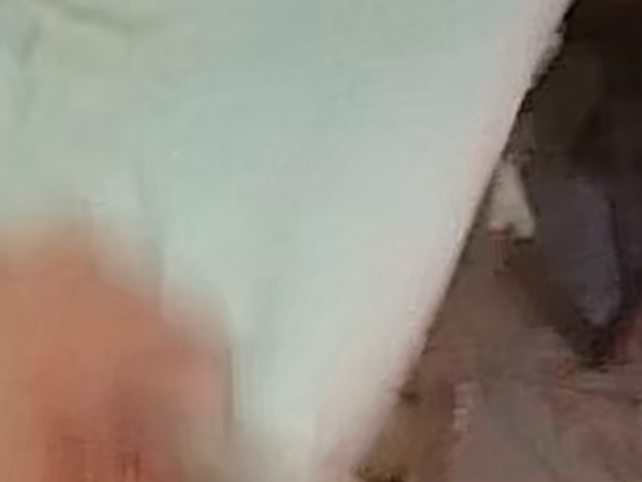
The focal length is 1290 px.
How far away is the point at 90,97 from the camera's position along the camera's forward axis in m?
0.520

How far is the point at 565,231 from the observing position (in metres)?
1.436

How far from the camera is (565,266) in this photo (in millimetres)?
1437

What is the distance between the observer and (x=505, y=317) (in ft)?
4.581

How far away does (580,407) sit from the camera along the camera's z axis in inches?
55.52

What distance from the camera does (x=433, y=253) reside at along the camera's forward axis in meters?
0.406

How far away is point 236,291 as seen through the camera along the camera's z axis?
1.236ft

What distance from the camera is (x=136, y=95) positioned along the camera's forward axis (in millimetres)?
520

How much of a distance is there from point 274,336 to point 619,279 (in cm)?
115.5

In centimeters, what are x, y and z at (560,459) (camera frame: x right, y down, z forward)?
(23.6, 22.1, 137.0)

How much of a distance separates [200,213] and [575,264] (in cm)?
106.5

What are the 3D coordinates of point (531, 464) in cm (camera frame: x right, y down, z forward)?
(20.4, 22.3, 134.9)

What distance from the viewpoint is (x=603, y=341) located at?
1441 millimetres

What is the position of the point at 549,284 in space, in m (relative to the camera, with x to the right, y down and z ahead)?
(0.235, 0.045, 1.428)
